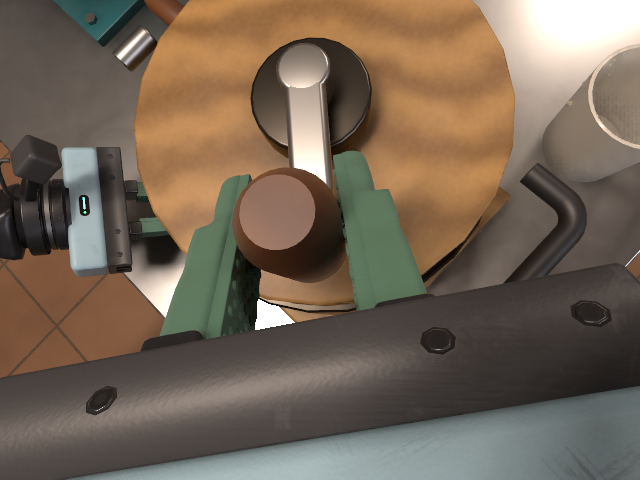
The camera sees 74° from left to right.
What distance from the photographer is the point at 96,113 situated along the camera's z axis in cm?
50.7

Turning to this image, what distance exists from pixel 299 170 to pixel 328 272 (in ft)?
0.134

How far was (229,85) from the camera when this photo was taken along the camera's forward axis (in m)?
0.232

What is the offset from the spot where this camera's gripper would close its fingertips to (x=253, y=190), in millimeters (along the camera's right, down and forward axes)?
(-8, 7, -51)

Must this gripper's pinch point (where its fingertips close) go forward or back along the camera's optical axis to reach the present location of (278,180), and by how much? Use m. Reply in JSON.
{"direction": "back", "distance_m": 0.051}

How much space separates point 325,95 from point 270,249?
107 millimetres

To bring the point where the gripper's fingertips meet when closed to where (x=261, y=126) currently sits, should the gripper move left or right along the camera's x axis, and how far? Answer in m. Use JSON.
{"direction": "left", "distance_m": 0.020}

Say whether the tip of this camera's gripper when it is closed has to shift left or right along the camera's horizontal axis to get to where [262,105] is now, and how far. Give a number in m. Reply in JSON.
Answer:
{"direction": "left", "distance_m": 0.020}

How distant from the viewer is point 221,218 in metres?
0.125

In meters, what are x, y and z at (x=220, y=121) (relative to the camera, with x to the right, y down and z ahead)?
(-0.054, -0.064, 0.230)

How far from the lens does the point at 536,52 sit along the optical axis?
45.7 cm

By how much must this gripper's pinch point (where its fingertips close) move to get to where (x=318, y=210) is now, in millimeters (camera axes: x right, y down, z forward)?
(8, 12, -52)

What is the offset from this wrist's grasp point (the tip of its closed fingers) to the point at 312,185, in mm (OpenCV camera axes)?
(6, 5, -49)

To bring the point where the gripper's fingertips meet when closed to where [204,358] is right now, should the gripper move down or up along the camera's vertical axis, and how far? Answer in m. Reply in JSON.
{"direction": "down", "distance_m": 0.037}

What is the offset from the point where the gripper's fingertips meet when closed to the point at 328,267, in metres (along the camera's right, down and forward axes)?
(0.010, 0.027, -0.025)

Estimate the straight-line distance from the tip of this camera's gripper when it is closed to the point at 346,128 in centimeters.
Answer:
6.4

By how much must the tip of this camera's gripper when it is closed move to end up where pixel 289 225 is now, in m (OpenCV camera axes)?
(0.001, 0.015, -0.053)

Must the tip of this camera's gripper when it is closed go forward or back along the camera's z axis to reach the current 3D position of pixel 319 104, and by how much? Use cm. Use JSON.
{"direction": "forward", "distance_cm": 2.8}

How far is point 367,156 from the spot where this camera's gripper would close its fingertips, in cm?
7.7
